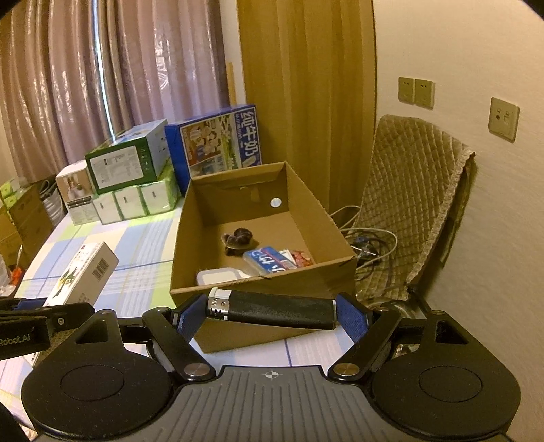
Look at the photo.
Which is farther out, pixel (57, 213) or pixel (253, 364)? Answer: Pixel (57, 213).
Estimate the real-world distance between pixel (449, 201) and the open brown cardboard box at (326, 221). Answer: About 42.6 cm.
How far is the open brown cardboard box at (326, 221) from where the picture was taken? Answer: About 35.3 cm.
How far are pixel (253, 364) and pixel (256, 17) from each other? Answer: About 91.0 cm.
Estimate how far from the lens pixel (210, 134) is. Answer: About 65.1 cm.
